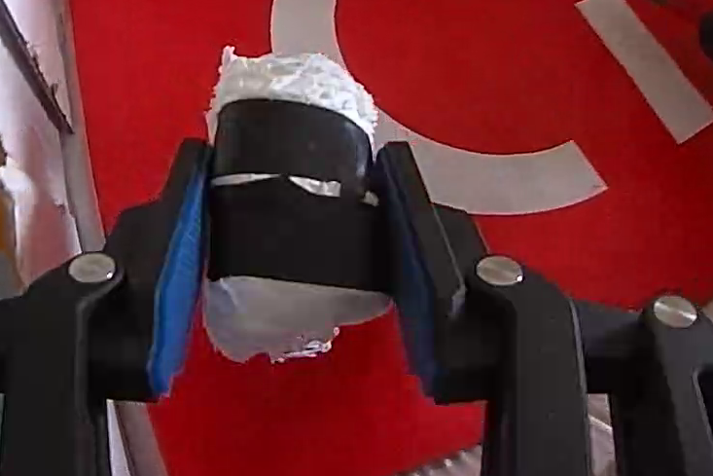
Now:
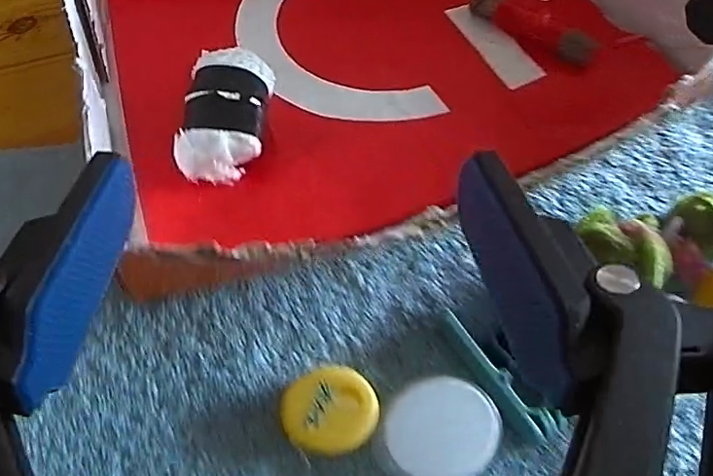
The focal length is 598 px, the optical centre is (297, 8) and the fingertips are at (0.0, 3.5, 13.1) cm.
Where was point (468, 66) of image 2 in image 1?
[619, 103]
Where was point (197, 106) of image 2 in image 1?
[247, 209]
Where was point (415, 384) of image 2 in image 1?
out of view
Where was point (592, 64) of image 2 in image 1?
out of view
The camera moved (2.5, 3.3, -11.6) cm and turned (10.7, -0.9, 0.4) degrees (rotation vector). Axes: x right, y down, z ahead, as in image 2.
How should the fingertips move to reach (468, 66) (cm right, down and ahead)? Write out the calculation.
Match in image 1: (619, 103)
Lens distortion: too large to triangulate
Estimated depth ≈ 27.9 cm
Right of the camera ≈ 8.2 cm
Down from the camera ≈ 2.8 cm
From the fingertips = (right, down, depth) - fingertips = (8.2, 2.8, 27.9) - (0.0, 3.5, 13.1) = (8.2, -0.7, 14.8) cm
Between the fingers? no
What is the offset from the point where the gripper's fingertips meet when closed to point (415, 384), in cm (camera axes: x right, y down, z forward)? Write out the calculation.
Match in image 1: out of view, so can't triangulate
Estimated depth ≈ 16.0 cm
Right of the camera ≈ 3.8 cm
Down from the camera ≈ 11.9 cm
From the fingertips = (right, down, depth) - fingertips = (3.8, 11.9, 16.0) - (0.0, 3.5, 13.1) = (3.8, 8.4, 2.9) cm
Between the fingers? no
